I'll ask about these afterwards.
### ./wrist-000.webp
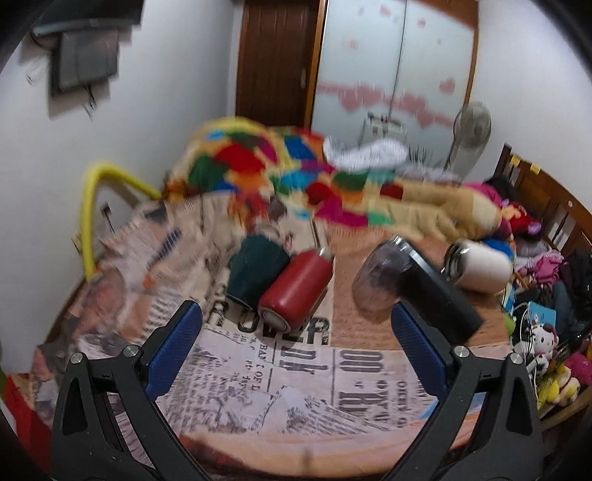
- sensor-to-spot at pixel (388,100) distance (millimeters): 1683
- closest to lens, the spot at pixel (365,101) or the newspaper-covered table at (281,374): newspaper-covered table at (281,374)
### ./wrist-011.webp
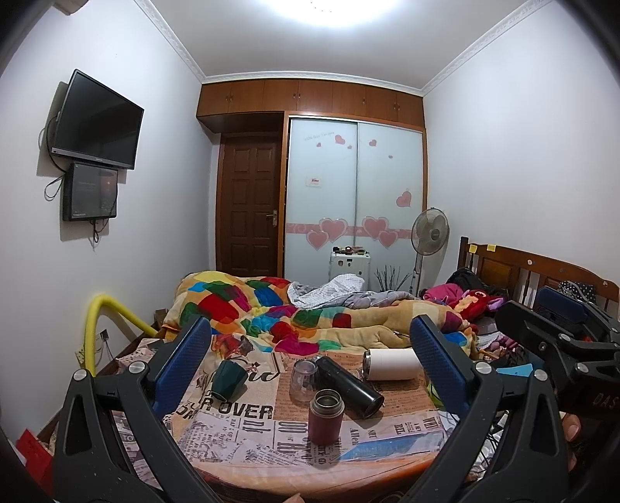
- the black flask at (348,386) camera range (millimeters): 445
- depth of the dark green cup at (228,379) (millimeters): 448
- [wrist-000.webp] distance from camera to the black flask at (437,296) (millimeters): 270
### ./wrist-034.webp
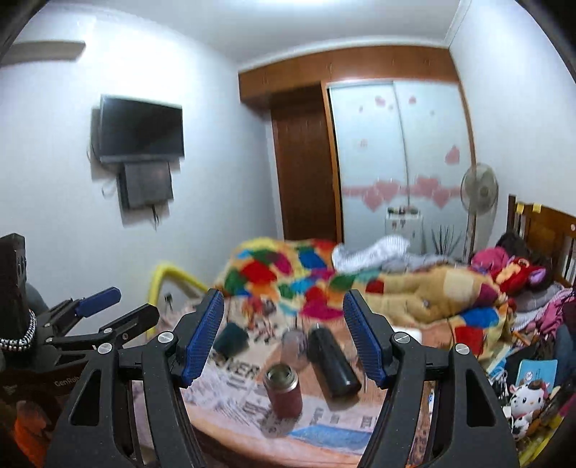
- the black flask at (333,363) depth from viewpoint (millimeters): 388
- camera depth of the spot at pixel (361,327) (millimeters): 83
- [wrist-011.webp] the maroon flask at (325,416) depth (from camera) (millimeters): 314
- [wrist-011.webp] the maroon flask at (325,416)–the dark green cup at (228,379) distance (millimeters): 247
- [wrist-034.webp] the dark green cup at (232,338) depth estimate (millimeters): 517
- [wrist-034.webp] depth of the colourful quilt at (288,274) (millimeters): 1107
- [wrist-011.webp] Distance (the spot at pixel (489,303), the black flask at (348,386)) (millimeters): 1033
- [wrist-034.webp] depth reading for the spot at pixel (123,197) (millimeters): 1123
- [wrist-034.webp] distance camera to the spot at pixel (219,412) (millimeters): 344
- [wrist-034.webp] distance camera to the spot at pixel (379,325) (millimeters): 80
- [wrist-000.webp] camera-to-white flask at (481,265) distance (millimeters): 290
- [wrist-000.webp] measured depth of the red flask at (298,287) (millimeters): 272
